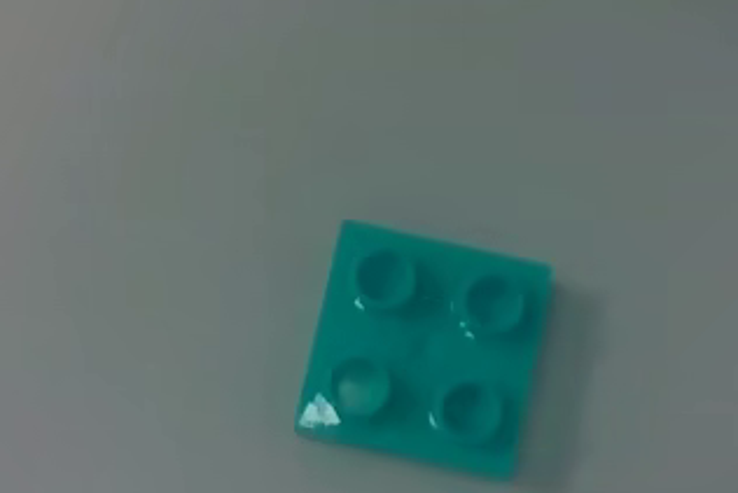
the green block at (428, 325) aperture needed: 32 millimetres
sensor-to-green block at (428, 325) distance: 205 millimetres
